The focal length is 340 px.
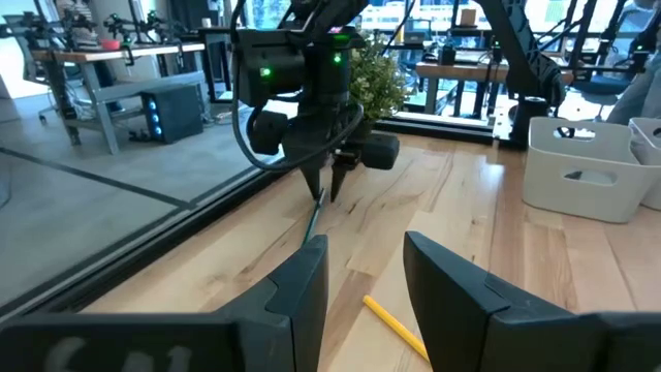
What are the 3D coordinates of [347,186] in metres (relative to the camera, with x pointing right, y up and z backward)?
(0.021, 0.005, -0.523)

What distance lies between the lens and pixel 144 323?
0.115 feet

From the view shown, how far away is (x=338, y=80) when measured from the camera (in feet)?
1.198

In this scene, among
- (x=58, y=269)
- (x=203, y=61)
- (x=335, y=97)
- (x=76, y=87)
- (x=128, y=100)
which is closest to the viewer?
(x=335, y=97)

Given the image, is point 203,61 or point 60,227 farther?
point 203,61

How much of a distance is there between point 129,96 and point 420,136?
3517 mm

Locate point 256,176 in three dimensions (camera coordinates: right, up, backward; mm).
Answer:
(-120, 21, -519)

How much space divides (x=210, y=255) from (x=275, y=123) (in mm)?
167

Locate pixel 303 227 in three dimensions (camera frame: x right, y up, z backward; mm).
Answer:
(-38, -48, -420)

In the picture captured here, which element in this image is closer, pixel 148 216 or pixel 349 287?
pixel 349 287

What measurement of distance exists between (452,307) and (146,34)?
4255 mm

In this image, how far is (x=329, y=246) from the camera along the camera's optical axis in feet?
1.259

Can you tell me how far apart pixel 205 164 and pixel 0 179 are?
161.3 centimetres

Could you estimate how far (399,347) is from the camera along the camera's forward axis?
265 mm

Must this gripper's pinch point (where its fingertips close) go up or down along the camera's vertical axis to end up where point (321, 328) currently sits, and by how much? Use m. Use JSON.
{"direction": "down", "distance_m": 0.018}

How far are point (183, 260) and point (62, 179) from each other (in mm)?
3197

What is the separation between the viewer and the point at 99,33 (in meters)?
3.097

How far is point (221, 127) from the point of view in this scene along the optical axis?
13.330 feet

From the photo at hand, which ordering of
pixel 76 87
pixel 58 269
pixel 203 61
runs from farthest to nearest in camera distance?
pixel 203 61 → pixel 76 87 → pixel 58 269

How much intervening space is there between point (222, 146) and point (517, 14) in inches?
132.79

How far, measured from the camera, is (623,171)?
385 millimetres

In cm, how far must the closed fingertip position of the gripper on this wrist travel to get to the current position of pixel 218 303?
24.5

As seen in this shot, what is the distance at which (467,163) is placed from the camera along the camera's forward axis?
1.963 feet

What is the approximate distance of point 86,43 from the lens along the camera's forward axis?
3020 mm

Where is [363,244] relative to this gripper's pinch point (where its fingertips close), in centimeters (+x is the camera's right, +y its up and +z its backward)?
(2.4, -4.4, -27.8)

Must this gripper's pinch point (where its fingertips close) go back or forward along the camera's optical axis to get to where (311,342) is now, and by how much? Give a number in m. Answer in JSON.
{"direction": "back", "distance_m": 0.035}

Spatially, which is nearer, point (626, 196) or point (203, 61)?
point (626, 196)
